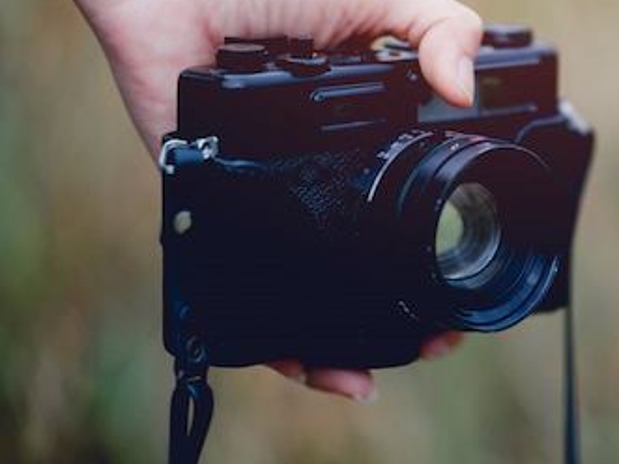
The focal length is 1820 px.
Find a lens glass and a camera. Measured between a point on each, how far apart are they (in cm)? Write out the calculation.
Lens glass: at (466, 232), depth ≈ 55.6 cm
Camera: at (363, 201), depth ≈ 50.4 cm
Difference in the image plane ≈ 2.9 cm
Depth difference = 55.6 - 50.4 = 5.2 cm
Straight-line distance = sqrt(difference in the image plane^2 + depth difference^2) = sqrt(2.9^2 + 5.2^2) = 6.0 cm
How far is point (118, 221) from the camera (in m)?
0.694
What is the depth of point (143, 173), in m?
0.699
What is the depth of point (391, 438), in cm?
71.3
